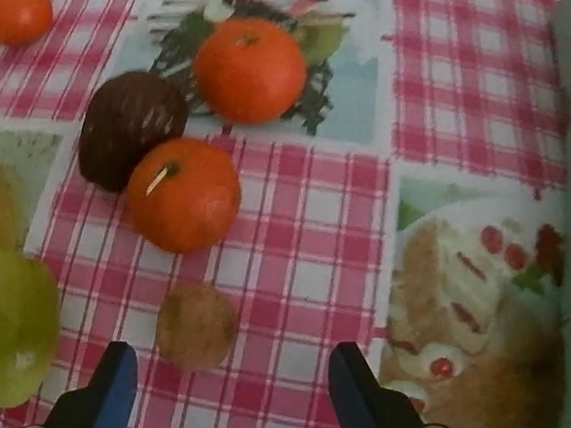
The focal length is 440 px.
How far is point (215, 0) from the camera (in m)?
0.184
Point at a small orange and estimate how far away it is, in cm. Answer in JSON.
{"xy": [249, 70], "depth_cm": 13.6}
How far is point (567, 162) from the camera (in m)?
0.136
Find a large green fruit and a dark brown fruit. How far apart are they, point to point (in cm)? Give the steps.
Large green fruit: pixel (0, 321), depth ≈ 11.2 cm
Dark brown fruit: pixel (136, 112), depth ≈ 13.7 cm
Offset in the image plane ≈ 7.3 cm
Depth offset = 13.7 − 11.2 = 2.5 cm
Distance = √(offset in the image plane² + depth offset²) = √(7.3² + 2.5²) = 7.7 cm
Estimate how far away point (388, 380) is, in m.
0.126
